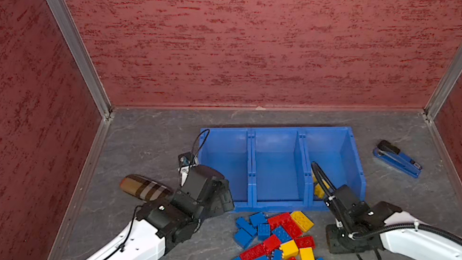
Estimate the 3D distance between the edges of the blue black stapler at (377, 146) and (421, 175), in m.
0.160
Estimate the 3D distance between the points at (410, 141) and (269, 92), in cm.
50.9
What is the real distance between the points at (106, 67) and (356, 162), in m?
0.853
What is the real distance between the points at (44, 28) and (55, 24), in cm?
5.1
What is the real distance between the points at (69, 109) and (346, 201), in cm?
86.1
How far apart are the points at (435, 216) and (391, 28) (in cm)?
56.5
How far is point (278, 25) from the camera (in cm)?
99.9
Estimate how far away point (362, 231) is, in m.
0.632
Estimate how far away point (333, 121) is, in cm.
120.6
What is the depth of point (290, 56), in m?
1.088
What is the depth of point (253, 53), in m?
1.082
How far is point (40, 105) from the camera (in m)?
0.904
